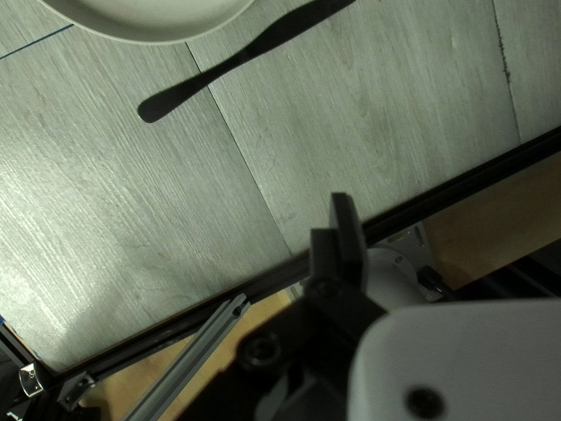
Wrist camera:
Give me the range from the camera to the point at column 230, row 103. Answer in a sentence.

In this image, the depth of the point at column 230, row 103 is roughly 16.7 in.

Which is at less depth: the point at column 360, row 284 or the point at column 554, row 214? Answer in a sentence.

The nearer to the camera, of the point at column 360, row 284 and the point at column 554, row 214, is the point at column 360, row 284.

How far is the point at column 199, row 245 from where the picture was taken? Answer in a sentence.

The distance from the camera to the point at column 199, row 245 is 18.7 in.

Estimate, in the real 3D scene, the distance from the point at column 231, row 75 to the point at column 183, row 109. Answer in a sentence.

Taking depth into account, the point at column 231, row 75 and the point at column 183, row 109 are 2.3 in apart.

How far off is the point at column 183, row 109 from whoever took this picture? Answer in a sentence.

The distance between the lens and the point at column 183, row 109 is 16.5 in.

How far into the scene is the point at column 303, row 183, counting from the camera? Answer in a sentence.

The z-distance from the camera to the point at column 303, row 183 is 18.5 in.

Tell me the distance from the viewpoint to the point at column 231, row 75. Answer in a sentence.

The distance between the lens and the point at column 231, row 75 is 16.3 in.

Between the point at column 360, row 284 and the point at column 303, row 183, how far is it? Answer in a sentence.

As the crow flies, the point at column 303, row 183 to the point at column 360, row 284 is 14.1 in.

